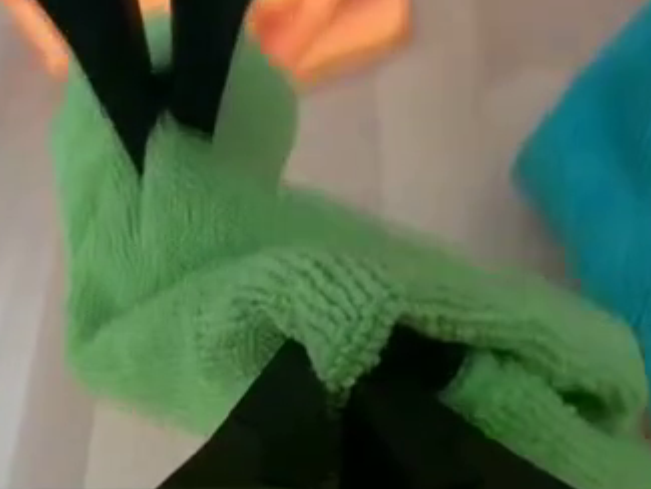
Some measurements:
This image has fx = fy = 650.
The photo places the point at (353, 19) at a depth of 32 centimetres.
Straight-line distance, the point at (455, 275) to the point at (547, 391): 2 centimetres.
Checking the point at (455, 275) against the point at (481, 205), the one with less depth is the point at (455, 275).
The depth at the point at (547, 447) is 10 centimetres.
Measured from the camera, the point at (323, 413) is 8 centimetres away.
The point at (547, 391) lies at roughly 10 centimetres from the camera.
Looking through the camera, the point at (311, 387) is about 8 centimetres away.
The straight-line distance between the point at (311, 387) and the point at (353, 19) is 27 centimetres.
